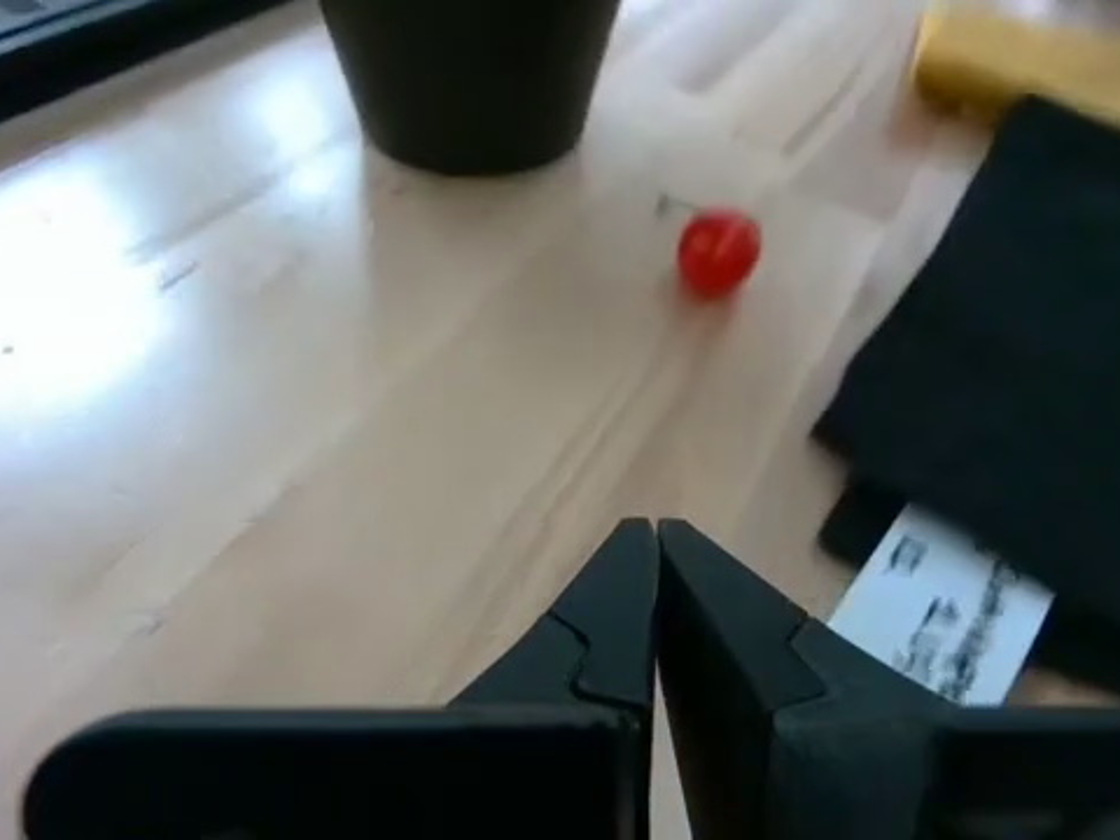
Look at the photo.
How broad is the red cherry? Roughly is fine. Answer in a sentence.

The physical width of the red cherry comes out to 23 mm.

